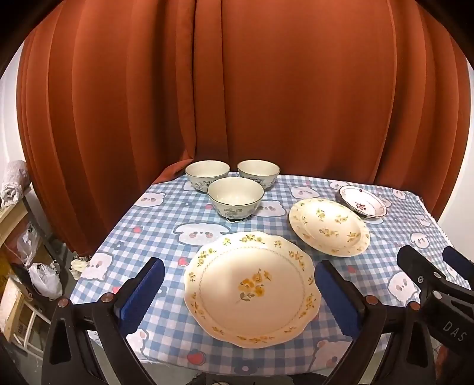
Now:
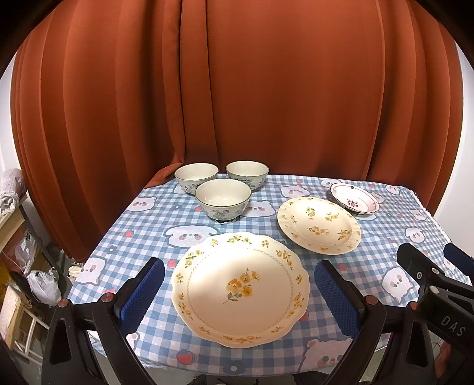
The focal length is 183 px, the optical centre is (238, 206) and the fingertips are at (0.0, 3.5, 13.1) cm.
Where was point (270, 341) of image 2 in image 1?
[283, 341]
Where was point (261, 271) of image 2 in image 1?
[273, 271]
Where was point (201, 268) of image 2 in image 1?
[213, 267]
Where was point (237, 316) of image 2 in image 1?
[250, 316]
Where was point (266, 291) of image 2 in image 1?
[279, 292]
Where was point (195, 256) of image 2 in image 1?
[208, 254]
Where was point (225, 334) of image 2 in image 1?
[238, 334]
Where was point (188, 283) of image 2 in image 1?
[201, 282]
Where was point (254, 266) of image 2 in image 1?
[267, 267]
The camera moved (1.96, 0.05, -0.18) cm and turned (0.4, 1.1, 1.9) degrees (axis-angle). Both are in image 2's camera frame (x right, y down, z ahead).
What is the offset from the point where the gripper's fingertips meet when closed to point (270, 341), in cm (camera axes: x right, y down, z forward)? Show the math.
In image 1: (283, 341)
Lens distortion: too large to triangulate
Estimated depth ≈ 18.0 cm
Right of the camera ≈ 3.9 cm
Down from the camera ≈ 16.8 cm
Offset = (right, down, depth) - fingertips = (3.9, 16.8, 18.0) - (0.0, 3.5, 13.1) = (3.9, 13.3, 4.9) cm
Between the fingers? no
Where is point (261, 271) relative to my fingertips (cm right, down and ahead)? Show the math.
In image 1: (273, 271)
Lens distortion: too large to triangulate
Estimated depth ≈ 30.6 cm
Right of the camera ≈ 3.9 cm
Down from the camera ≈ 11.3 cm
Offset = (right, down, depth) - fingertips = (3.9, 11.3, 30.6) - (0.0, 3.5, 13.1) = (3.9, 7.8, 17.5) cm
Between the fingers? no
